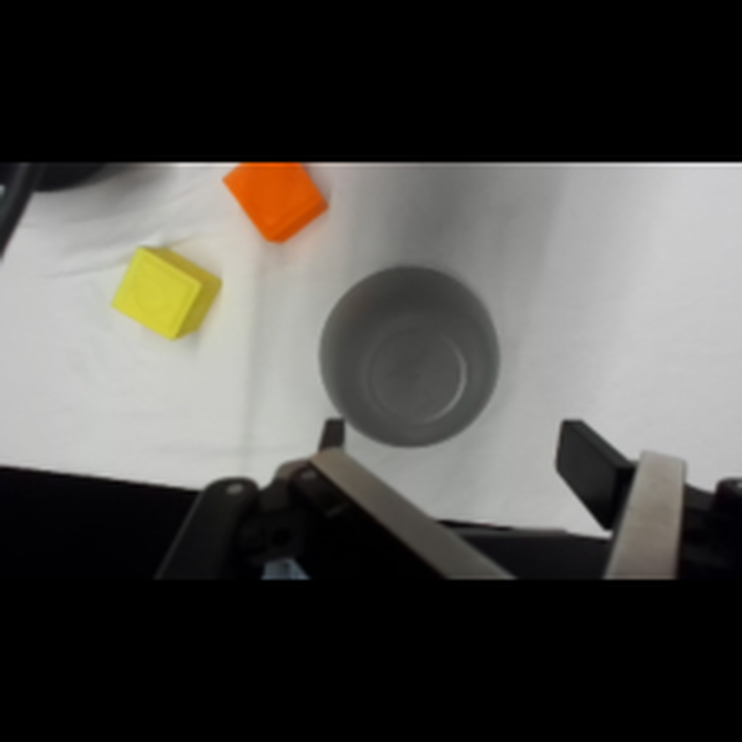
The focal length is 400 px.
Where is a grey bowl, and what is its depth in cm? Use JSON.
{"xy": [409, 356], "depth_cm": 33.7}
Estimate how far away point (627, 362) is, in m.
0.400
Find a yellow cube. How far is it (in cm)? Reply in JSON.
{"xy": [163, 293], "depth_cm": 32.1}
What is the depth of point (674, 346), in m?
0.397
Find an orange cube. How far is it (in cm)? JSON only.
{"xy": [276, 200], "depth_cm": 30.4}
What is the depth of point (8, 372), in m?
0.382
